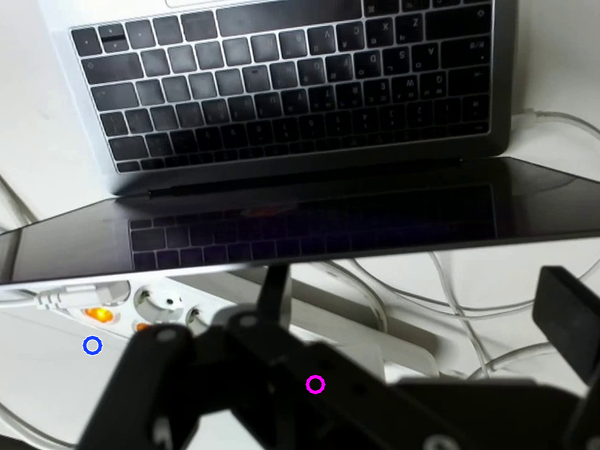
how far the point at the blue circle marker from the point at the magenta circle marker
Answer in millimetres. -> 434 mm
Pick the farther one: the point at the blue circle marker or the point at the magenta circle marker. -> the point at the blue circle marker
